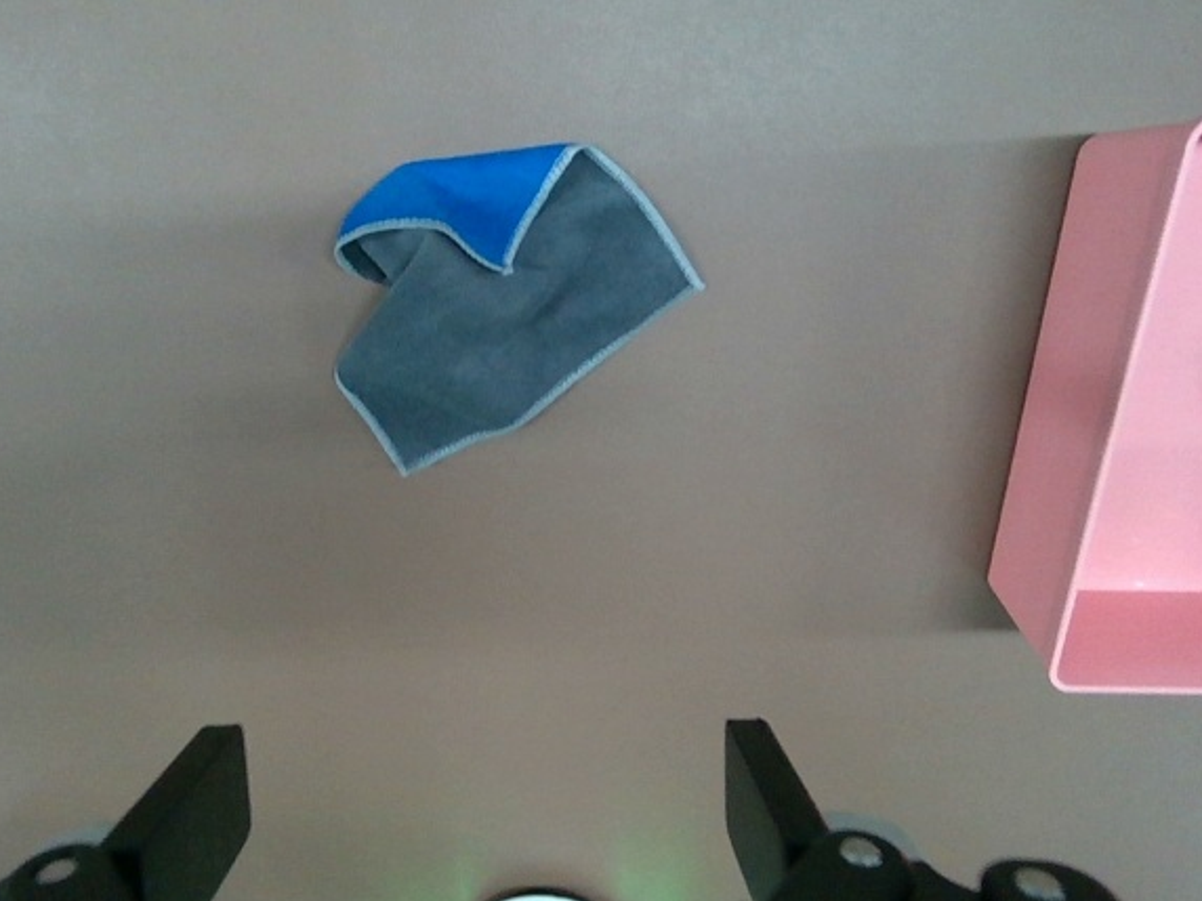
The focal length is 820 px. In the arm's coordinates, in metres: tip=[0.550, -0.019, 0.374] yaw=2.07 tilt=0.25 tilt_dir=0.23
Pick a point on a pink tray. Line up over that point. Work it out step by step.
Pink tray: at (1064, 582)
Where the gripper would land: (557, 329)
Offset right in the image ≈ 0.294 m
Offset up in the image ≈ -0.131 m
Image right, in the arm's axes = (cos(yaw), sin(yaw)) = (cos(2.07), sin(2.07)) = (-0.479, 0.878)
Image up, in the arm's axes = (-sin(yaw), cos(yaw)) = (-0.878, -0.479)
Move = offset right · image right + offset up · image up = 0.294 · (-0.479, 0.878) + (-0.131) · (-0.878, -0.479) = (-0.026, 0.321) m
Goal = tip + move = (0.550, -0.019) + (-0.026, 0.321) = (0.524, 0.302) m
Length of the move = √((-0.026)² + 0.321²) = 0.322 m
Lined up before moving (within 0.02 m)? 0.322 ≥ 0.02, so no
